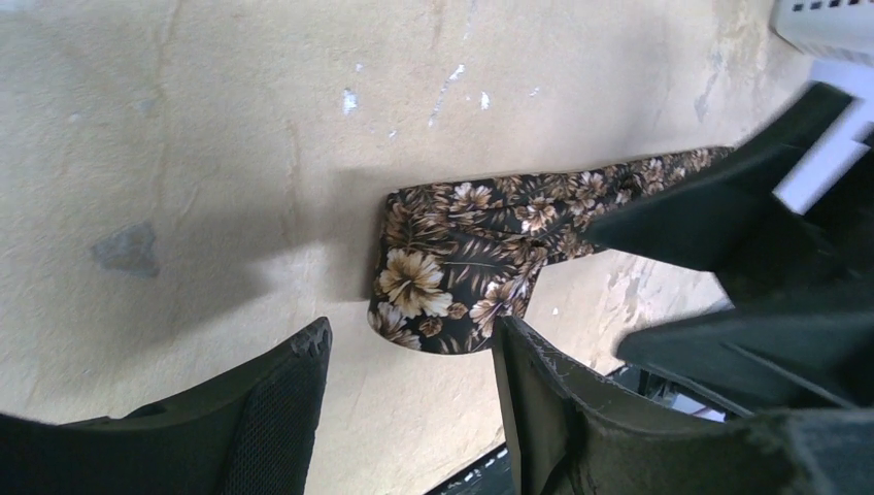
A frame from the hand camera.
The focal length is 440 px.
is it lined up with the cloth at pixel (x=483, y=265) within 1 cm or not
No
